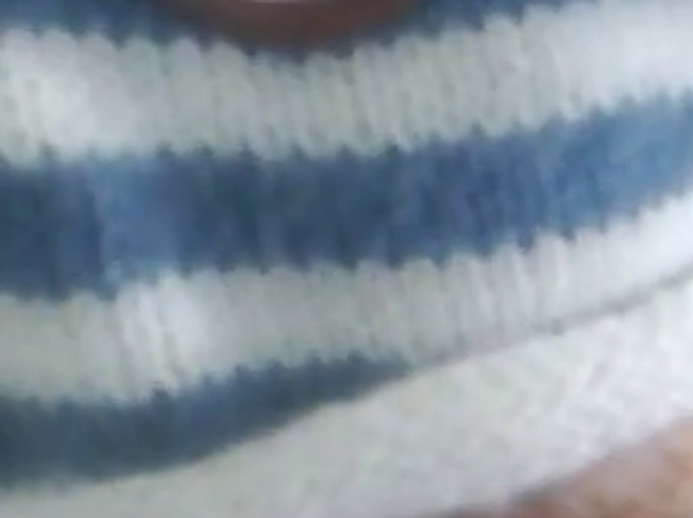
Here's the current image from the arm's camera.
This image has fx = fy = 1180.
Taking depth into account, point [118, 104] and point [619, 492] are 49 mm apart.
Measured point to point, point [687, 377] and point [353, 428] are 28 mm apart.
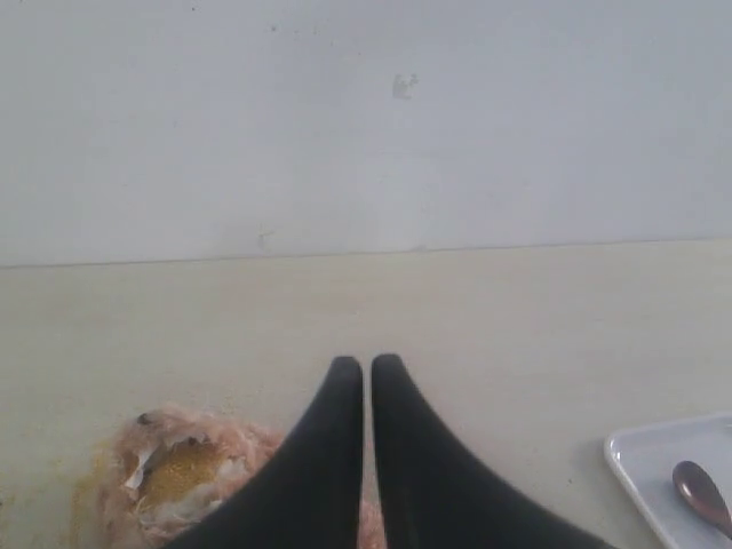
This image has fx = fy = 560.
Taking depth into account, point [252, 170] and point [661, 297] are 561 mm apart.
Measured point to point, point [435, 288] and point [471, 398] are 167 mm apart.
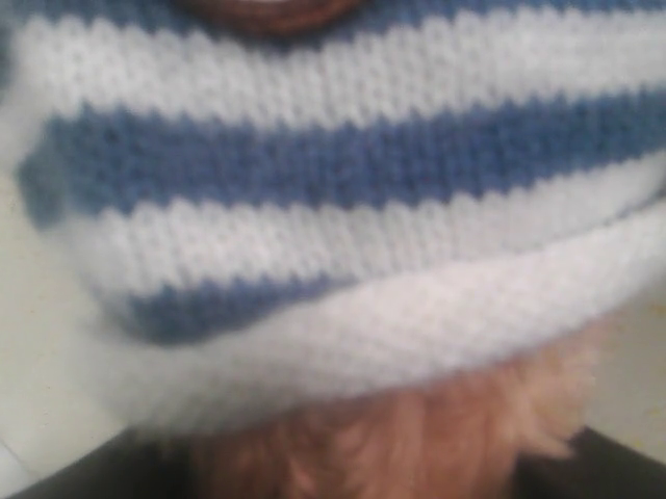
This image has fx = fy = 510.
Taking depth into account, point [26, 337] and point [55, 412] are 67 mm apart.
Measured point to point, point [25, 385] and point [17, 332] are 54 mm apart.
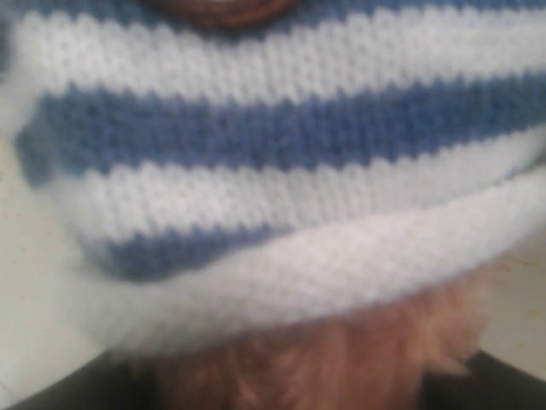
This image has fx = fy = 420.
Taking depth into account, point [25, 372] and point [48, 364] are 46 mm apart.
